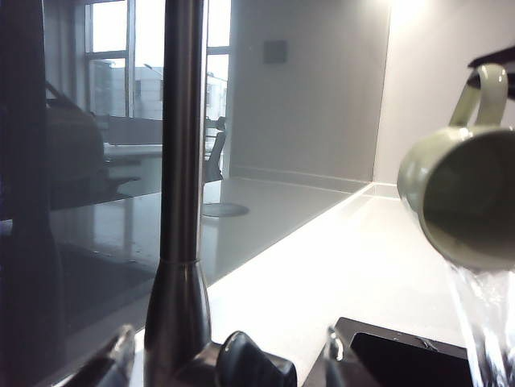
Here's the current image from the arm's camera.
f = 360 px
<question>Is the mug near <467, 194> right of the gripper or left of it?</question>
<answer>Right.</answer>
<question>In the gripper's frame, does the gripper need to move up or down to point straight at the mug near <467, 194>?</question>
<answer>Down.</answer>
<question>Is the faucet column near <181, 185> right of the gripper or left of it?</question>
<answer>Left.</answer>
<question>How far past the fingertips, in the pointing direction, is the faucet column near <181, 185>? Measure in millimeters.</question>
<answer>109 millimeters.</answer>
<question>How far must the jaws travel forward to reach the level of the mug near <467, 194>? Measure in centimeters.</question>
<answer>18.6 centimeters.</answer>
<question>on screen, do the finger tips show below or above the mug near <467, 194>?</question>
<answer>Below.</answer>
